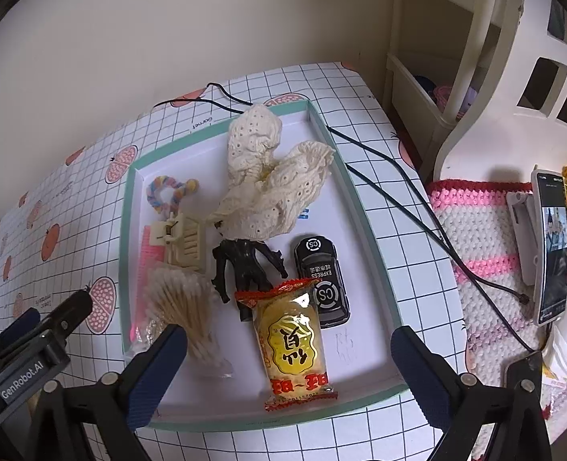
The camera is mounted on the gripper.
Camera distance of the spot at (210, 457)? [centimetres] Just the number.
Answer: 14.4
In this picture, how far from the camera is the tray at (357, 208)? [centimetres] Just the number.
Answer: 19.7
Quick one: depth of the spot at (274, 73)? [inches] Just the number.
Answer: 13.3
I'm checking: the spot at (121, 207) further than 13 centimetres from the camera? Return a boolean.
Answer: True
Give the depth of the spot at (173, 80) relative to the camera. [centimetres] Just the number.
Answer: 36.6
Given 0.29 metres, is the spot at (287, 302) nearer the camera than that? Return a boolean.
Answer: True
